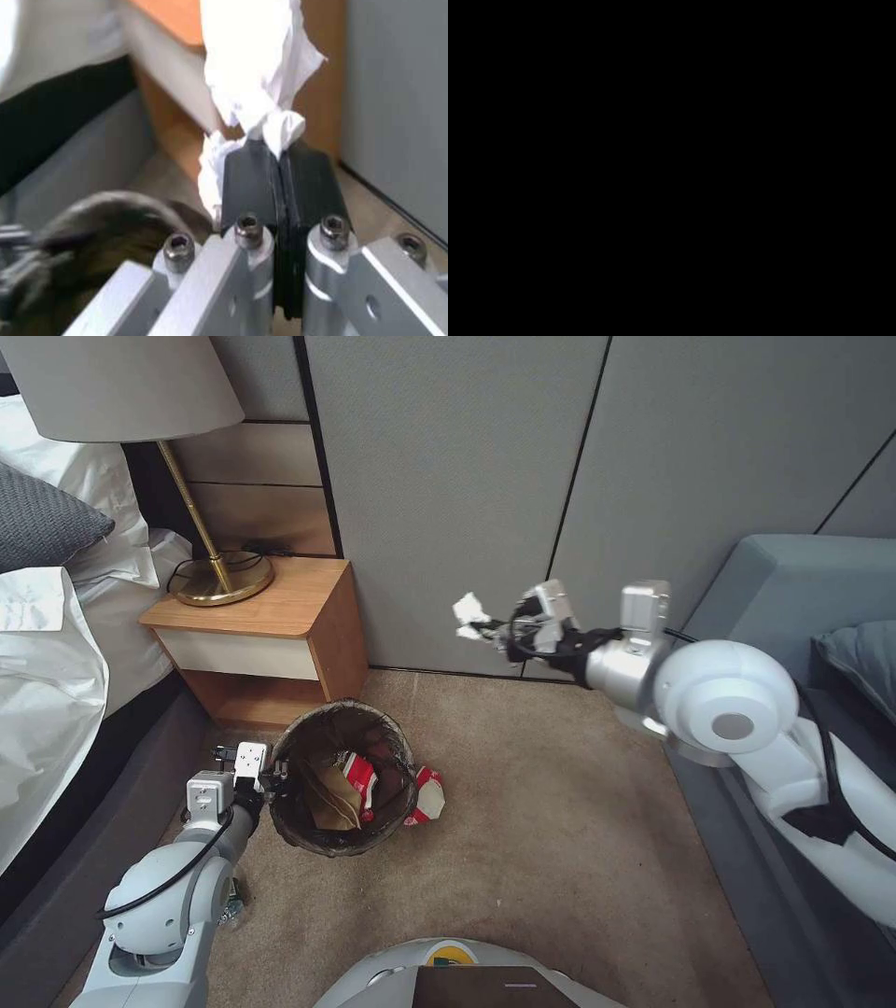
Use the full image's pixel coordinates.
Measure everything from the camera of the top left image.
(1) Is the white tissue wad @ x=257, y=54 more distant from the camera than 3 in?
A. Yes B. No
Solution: A
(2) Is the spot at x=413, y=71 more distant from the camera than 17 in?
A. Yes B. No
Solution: A
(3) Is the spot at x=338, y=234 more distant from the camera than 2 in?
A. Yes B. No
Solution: A
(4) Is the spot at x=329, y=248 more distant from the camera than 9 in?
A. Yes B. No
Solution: B
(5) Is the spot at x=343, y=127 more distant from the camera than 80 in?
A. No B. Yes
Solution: A
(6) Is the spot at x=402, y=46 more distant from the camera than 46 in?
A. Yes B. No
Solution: B
